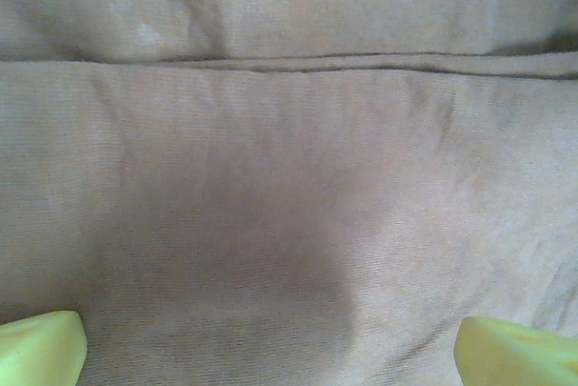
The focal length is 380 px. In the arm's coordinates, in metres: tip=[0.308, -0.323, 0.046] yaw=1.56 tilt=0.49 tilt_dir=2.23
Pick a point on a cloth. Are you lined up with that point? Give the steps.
Cloth: at (271, 226)
Going straight down, the gripper lands at: (242, 298)
Gap right in the image ≈ 0.013 m
Gap up in the image ≈ 0.019 m
Image right, in the arm's axes = (cos(yaw), sin(yaw)) = (cos(1.56), sin(1.56)) = (0.011, 1.000)
Image up, in the arm's axes = (-sin(yaw), cos(yaw)) = (-1.000, 0.011)
Move = gap right × image right + gap up × image up = 0.013 × (0.011, 1.000) + 0.019 × (-1.000, 0.011) = (-0.019, 0.013) m
Goal = tip + move = (0.308, -0.323) + (-0.019, 0.013) = (0.289, -0.310) m
Length of the move = √((-0.019)² + 0.013²) = 0.023 m
Lined up (within 0.02 m)? 0.023 ≥ 0.02, so no
